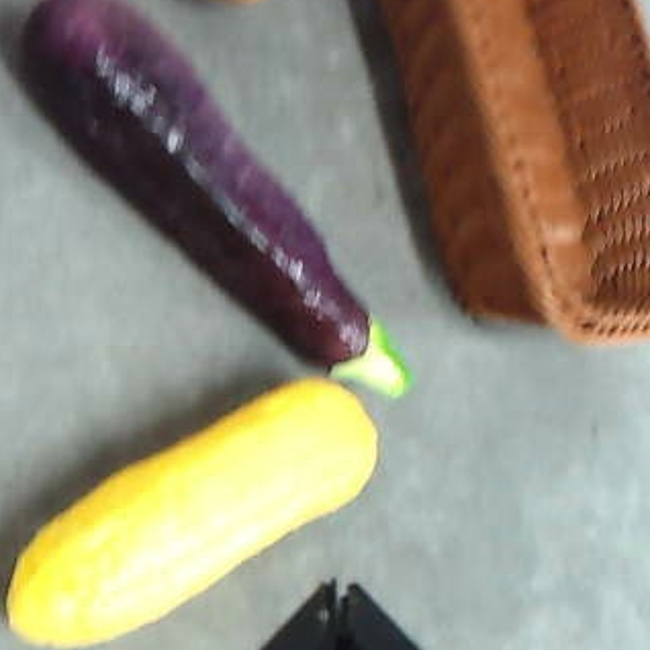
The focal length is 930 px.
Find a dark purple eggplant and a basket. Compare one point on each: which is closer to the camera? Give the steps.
Dark purple eggplant: pixel (111, 80), depth ≈ 26.6 cm
Basket: pixel (565, 213), depth ≈ 50.8 cm
Depths: 26.6 < 50.8
Answer: dark purple eggplant
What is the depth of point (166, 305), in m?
0.303
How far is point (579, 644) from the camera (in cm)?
43.5
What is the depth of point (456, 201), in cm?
39.9
